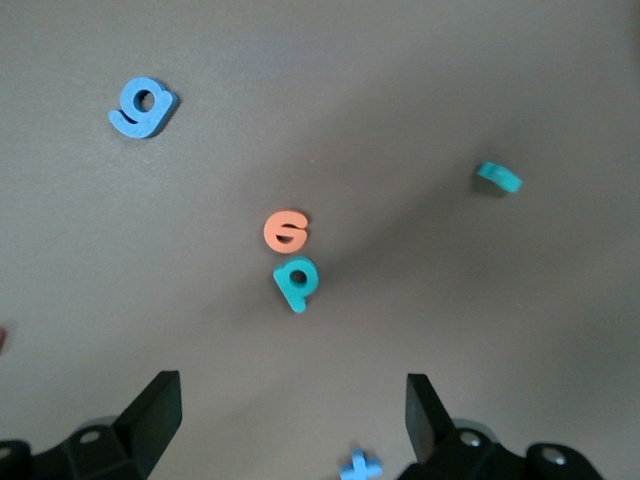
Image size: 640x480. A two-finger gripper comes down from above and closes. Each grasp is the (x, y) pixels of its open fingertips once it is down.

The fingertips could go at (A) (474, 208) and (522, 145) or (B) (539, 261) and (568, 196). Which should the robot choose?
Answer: A

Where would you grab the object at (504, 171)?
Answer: [[482, 199], [511, 153]]

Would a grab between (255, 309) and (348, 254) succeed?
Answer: Yes

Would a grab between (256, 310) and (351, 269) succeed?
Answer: Yes

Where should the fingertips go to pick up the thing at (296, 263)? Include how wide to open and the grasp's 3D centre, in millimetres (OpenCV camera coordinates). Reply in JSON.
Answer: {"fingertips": [[267, 297], [333, 263]], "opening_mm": 47, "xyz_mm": [-14, 24, 243]}

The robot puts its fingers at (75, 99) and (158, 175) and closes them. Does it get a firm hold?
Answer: No

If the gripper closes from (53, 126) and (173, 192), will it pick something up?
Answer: No

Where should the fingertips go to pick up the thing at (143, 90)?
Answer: [[106, 81], [181, 136]]

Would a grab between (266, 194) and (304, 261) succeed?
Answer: No

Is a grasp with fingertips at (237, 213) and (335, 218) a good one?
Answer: Yes

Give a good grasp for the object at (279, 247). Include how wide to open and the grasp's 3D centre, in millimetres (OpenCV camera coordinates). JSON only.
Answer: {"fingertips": [[247, 230], [324, 231]], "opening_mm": 46, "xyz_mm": [-22, -6, 235]}

